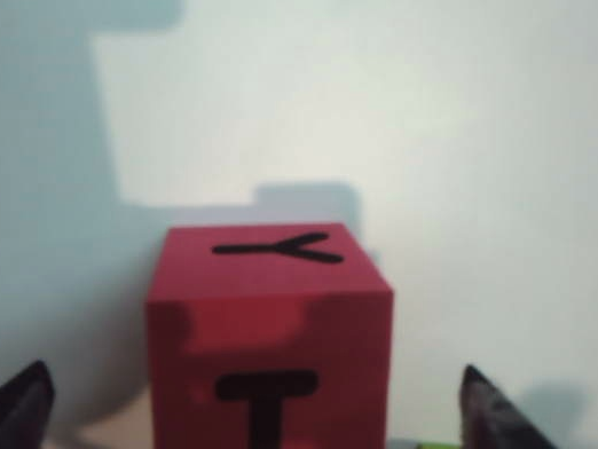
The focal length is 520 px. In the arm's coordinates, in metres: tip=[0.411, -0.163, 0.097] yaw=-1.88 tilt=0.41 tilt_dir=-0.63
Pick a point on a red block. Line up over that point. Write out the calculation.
Red block: pixel (269, 316)
Where the gripper would land: (251, 356)
Offset right in the image ≈ 0.004 m
Offset up in the image ≈ 0.008 m
Image right, in the arm's axes = (cos(yaw), sin(yaw)) = (cos(-1.88), sin(-1.88)) = (-0.304, -0.953)
Image up, in the arm's axes = (-sin(yaw), cos(yaw)) = (0.953, -0.304)
Move = offset right × image right + offset up × image up = 0.004 × (-0.304, -0.953) + 0.008 × (0.953, -0.304) = (0.006, -0.006) m
New position = tip + move = (0.411, -0.163) + (0.006, -0.006) = (0.417, -0.169) m
Distance to move = √(0.006² + (-0.006)²) = 0.008 m
Lined up before moving (within 0.02 m)? 0.008 < 0.02, so yes
